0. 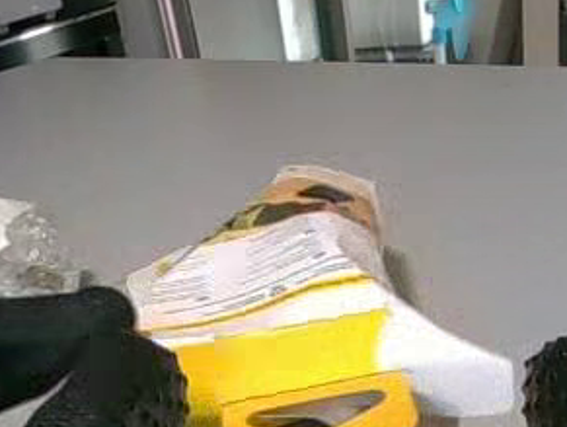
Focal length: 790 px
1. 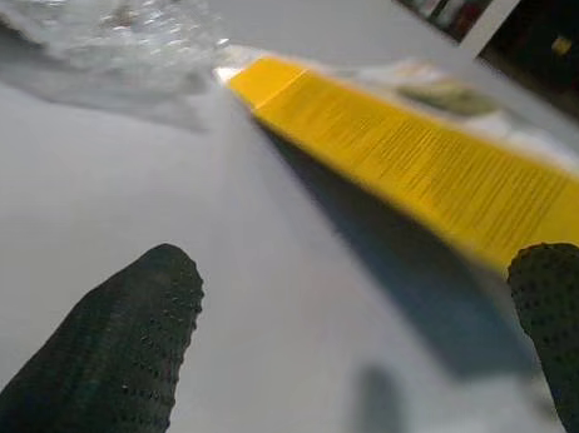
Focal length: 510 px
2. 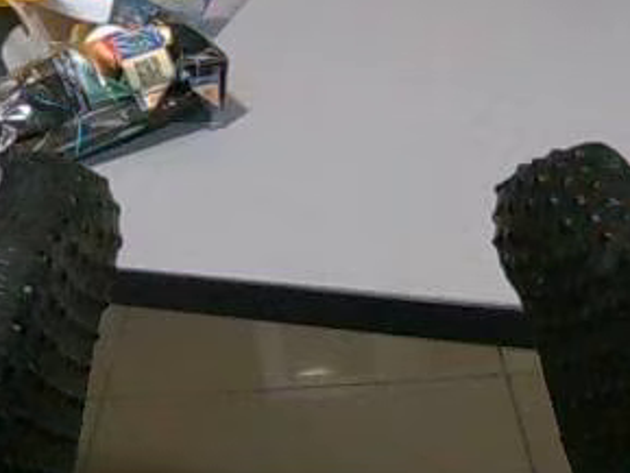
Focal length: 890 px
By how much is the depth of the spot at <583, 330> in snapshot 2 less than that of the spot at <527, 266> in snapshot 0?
9.3in.

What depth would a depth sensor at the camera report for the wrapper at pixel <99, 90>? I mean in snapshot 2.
12.7in.

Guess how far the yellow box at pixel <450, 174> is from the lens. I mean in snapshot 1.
6.9in.

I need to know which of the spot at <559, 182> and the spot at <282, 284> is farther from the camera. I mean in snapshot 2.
The spot at <282, 284>.

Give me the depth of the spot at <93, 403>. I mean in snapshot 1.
2.4in.

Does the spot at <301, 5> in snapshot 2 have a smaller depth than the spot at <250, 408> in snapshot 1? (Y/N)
N.

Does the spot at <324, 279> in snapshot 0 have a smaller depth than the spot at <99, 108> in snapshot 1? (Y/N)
N.

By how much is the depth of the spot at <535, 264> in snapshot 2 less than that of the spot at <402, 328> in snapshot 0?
3.6in.

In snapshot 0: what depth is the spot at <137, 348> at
3.8in.

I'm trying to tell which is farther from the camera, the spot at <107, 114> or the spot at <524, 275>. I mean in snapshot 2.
The spot at <107, 114>.

